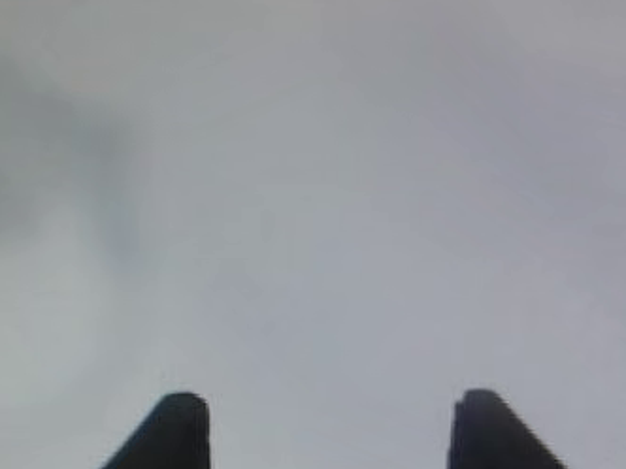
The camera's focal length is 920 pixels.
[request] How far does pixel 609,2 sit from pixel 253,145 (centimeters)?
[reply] 13.6
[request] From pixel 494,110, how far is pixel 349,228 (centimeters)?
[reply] 6.7
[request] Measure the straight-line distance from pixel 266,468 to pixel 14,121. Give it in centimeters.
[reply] 15.1
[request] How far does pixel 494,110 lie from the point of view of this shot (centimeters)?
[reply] 32.9
